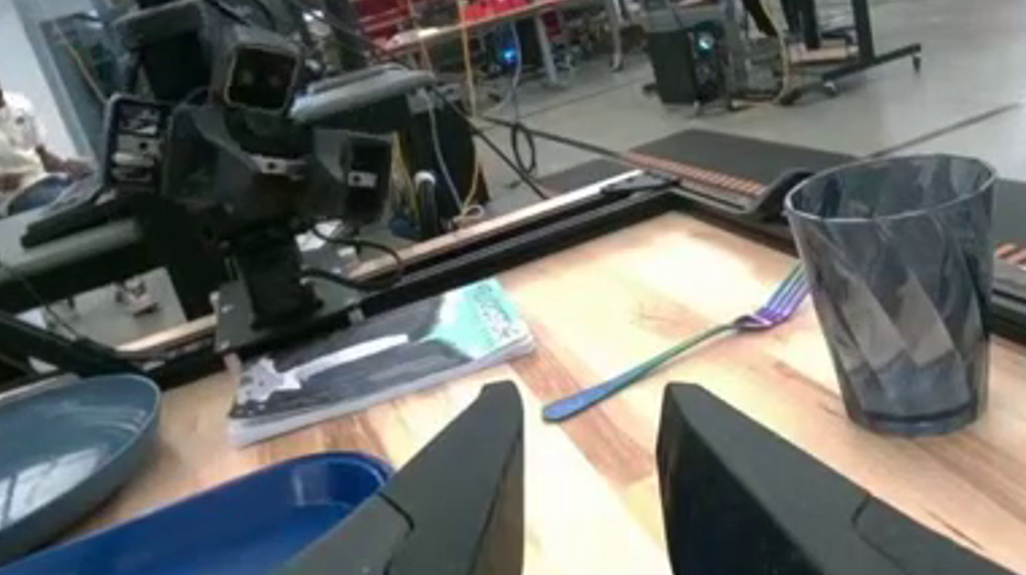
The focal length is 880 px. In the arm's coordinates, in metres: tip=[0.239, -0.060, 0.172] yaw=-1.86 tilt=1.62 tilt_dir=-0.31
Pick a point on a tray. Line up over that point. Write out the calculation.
Tray: pixel (203, 549)
Where the gripper would land: below the picture
Offset right in the picture ≈ -0.233 m
Offset up in the picture ≈ 0.311 m
Picture right, in the arm's axes = (cos(yaw), sin(yaw)) = (cos(-1.86), sin(-1.86)) = (-0.285, -0.958)
Picture up, in the arm's axes = (-sin(yaw), cos(yaw)) = (0.958, -0.285)
Move = offset right * picture right + offset up * picture up = -0.233 * (-0.285, -0.958) + 0.311 * (0.958, -0.285) = (0.364, 0.135) m
Goal = tip + move = (0.239, -0.060) + (0.364, 0.135) = (0.603, 0.075) m
Length of the move = sqrt(0.364^2 + 0.135^2) = 0.388 m
Already lined up (within 0.02 m)? 0.388 >= 0.02, so no
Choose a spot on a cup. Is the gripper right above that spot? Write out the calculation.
Cup: pixel (881, 279)
Where the gripper would land: below the picture
Offset right in the picture ≈ 0.128 m
Offset up in the picture ≈ 0.265 m
Picture right, in the arm's axes = (cos(yaw), sin(yaw)) = (cos(-1.86), sin(-1.86)) = (-0.285, -0.958)
Picture up, in the arm's axes = (-sin(yaw), cos(yaw)) = (0.958, -0.285)
Move = offset right * picture right + offset up * picture up = 0.128 * (-0.285, -0.958) + 0.265 * (0.958, -0.285) = (0.217, -0.198) m
Goal = tip + move = (0.239, -0.060) + (0.217, -0.198) = (0.456, -0.258) m
Length of the move = sqrt(0.217^2 + (-0.198)^2) = 0.294 m
Lined up (within 0.02 m)? 0.294 >= 0.02, so no
